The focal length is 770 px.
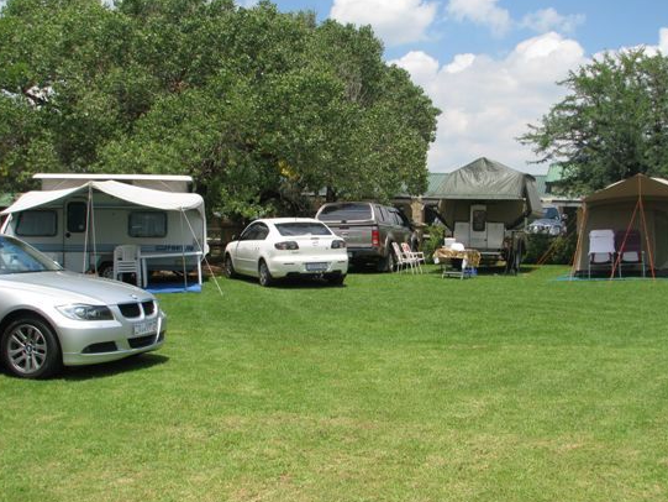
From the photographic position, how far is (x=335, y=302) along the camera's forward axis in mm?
13680

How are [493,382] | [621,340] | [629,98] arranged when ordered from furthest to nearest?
1. [629,98]
2. [621,340]
3. [493,382]

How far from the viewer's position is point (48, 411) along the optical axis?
6298mm

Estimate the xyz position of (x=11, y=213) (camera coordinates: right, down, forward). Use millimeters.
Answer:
(-6515, -761, 15618)

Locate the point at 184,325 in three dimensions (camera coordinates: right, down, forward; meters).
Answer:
(-2.14, 1.07, 11.05)

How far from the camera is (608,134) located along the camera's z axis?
24329mm

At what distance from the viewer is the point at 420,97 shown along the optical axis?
41873 millimetres

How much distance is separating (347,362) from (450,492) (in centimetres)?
390

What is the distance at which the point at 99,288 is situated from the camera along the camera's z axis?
8112 millimetres

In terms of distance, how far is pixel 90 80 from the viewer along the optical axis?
68.9 feet

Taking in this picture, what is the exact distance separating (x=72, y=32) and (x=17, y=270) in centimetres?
1491

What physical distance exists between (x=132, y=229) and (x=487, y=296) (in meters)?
7.79

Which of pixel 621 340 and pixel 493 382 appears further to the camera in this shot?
pixel 621 340

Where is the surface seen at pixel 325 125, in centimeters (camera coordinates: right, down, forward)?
(-23, -338, 2075)

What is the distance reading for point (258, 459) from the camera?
5.07 m

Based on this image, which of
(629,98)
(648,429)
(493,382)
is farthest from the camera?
(629,98)

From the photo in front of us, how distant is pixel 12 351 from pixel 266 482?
3970 mm

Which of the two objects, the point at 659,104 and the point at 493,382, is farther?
the point at 659,104

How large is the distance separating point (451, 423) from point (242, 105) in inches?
581

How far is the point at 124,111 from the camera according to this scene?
21.4 metres

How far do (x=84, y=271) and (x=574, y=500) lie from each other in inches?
538

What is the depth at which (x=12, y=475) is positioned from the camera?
479cm

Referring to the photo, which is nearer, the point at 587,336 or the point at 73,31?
the point at 587,336
